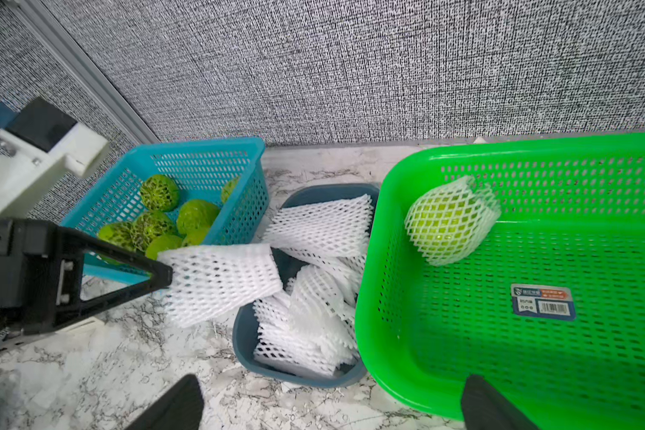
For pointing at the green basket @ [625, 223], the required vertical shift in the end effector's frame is down.
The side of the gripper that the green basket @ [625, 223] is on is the right.
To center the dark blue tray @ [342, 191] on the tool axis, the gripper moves 0.6cm to the right and 4.5cm down.
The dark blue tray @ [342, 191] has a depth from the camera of 41.0cm.
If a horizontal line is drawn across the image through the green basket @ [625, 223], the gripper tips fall below it.
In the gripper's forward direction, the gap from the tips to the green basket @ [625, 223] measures 23.5cm.
